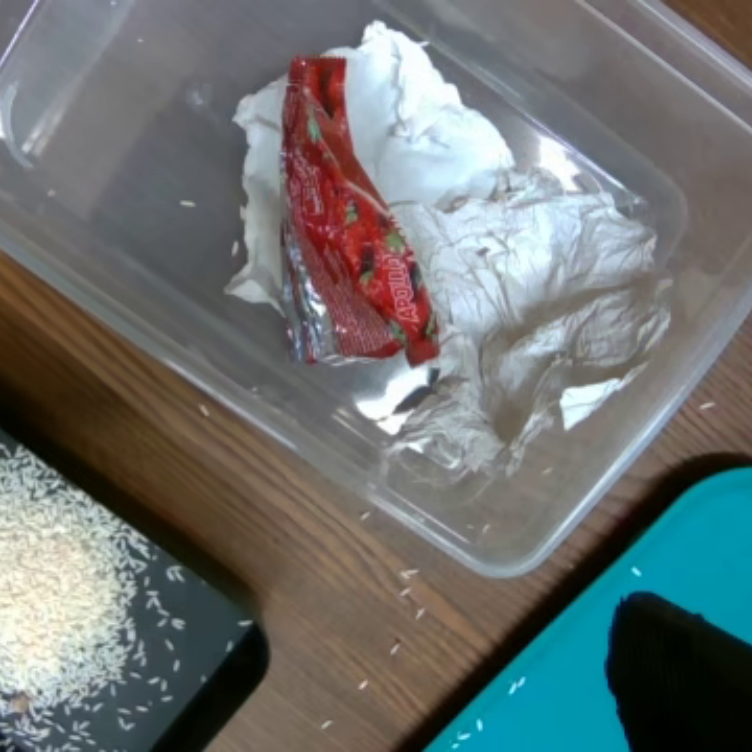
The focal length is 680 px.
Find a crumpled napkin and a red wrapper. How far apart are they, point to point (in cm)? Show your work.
Crumpled napkin: pixel (535, 293), depth ~ 30.1 cm
Red wrapper: pixel (347, 249), depth ~ 28.1 cm
Difference in the image plane ~ 8.7 cm
Depth difference = 30.1 - 28.1 = 2.0 cm
Total distance = sqrt(difference in the image plane**2 + depth difference**2) = sqrt(8.7**2 + 2.0**2) = 8.9 cm
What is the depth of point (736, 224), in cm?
24.1
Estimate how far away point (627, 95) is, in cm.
26.4
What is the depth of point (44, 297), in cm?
33.7
